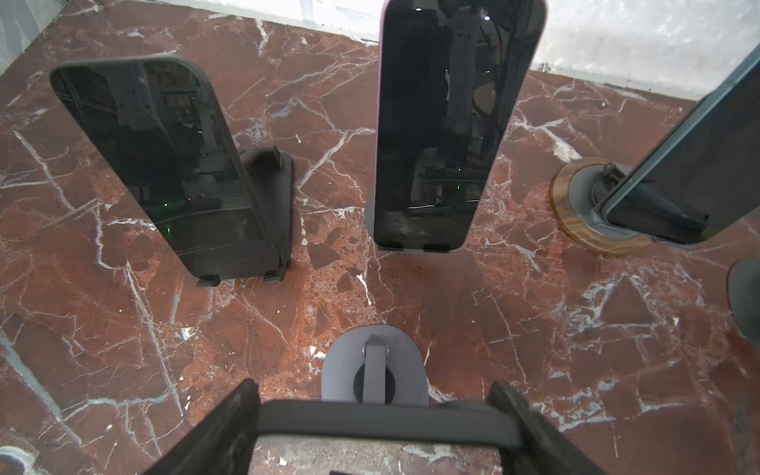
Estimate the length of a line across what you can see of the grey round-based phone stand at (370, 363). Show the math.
Physical size ≈ 8.1 cm
Opposite edges: (324, 361), (424, 367)
Apparent size = √((424 − 324)² + (367 − 361)²) = 100 px
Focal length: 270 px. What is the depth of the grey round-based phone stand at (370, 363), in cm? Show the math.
Distance from the camera = focal length × physical size / apparent size = 270 × 8.1 / 100 = 21.9 cm
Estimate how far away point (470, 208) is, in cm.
18.1
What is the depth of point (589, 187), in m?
0.25
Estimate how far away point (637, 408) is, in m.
0.20
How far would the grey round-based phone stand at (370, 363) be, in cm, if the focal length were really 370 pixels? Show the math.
Distance from the camera = focal length × physical size / apparent size = 370 × 8.1 / 100 = 30.0 cm
